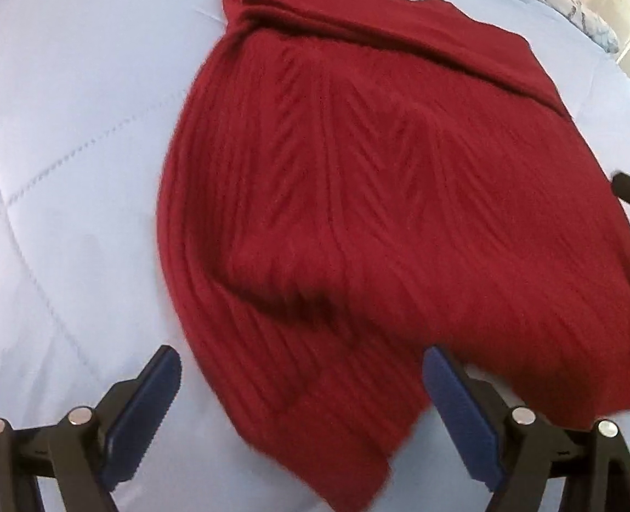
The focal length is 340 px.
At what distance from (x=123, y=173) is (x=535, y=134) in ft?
1.111

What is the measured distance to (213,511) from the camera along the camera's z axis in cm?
11.5

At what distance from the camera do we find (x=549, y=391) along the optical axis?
6.02 inches

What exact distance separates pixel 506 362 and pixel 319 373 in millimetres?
103

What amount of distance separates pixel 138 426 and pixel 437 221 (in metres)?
0.173

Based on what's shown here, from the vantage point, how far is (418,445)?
0.480ft

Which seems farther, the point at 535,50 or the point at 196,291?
the point at 535,50

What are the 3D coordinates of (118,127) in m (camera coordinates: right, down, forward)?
(-0.127, -0.084, 0.182)

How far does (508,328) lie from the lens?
0.506ft

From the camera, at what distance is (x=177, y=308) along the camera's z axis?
132mm

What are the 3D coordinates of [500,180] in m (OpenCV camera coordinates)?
(0.132, -0.053, 0.211)

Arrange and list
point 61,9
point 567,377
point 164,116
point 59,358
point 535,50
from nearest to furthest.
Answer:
point 59,358
point 567,377
point 164,116
point 61,9
point 535,50

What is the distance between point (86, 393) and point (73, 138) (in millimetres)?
161

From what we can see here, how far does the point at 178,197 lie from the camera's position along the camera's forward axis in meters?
0.150

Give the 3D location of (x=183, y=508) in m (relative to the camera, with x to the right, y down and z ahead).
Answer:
(-0.058, 0.115, 0.112)

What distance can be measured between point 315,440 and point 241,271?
7.8 cm

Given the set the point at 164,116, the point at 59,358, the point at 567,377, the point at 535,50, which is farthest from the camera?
the point at 535,50

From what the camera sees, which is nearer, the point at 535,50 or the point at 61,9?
the point at 61,9

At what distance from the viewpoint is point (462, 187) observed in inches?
7.81

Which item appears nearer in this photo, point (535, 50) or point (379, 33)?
point (379, 33)

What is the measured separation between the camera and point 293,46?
230 millimetres

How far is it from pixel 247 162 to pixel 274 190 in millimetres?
22

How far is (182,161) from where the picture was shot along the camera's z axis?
0.160 metres
